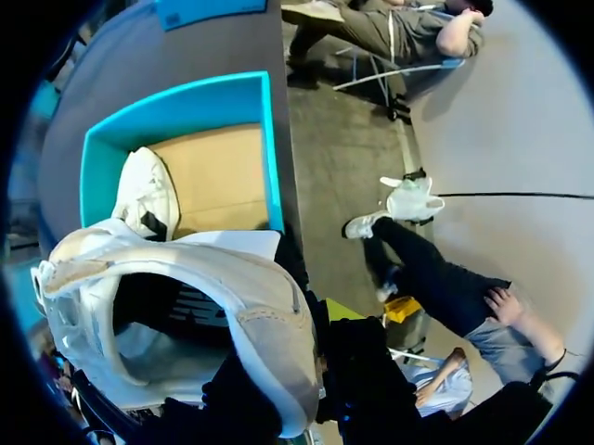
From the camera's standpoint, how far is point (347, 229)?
3.817 ft

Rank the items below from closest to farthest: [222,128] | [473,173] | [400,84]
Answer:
[222,128] < [473,173] < [400,84]

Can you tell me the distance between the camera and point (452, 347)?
1.120 meters

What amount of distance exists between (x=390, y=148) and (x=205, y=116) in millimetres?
1323

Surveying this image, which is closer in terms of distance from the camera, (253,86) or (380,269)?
(253,86)

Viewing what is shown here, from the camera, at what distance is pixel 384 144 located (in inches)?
48.77

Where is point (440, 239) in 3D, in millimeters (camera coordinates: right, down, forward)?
(955, 85, 1209)

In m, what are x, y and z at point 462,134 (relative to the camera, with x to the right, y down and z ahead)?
(0.886, -0.543, 0.782)

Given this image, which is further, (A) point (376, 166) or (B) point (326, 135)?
(A) point (376, 166)

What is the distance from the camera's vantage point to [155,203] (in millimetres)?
226

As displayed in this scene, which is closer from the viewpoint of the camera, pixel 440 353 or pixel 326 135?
pixel 326 135

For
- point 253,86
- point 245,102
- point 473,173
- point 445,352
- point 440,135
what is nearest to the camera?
point 253,86

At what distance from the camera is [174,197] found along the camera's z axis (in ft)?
0.880

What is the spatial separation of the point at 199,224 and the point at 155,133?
0.187m

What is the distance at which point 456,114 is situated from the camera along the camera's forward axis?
2.513 ft

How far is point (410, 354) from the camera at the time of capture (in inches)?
33.99

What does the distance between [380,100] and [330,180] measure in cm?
80.5

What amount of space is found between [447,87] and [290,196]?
4.054ft

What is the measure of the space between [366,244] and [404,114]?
1.029 m

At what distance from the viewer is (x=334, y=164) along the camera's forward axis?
1.154m

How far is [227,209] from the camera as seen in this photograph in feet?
1.010

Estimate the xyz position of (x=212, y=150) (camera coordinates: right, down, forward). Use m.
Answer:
(-0.170, -0.135, 0.290)

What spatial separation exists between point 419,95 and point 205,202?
1462mm
